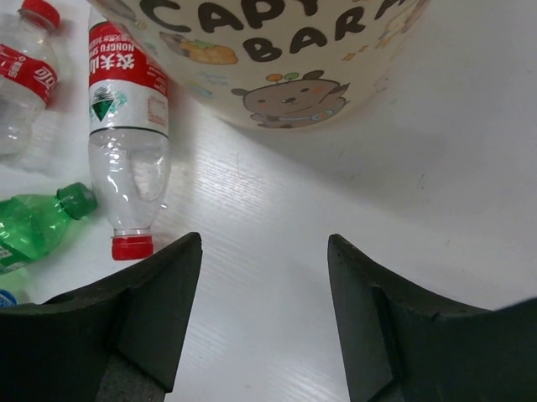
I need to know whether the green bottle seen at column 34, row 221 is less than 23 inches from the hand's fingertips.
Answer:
Yep.
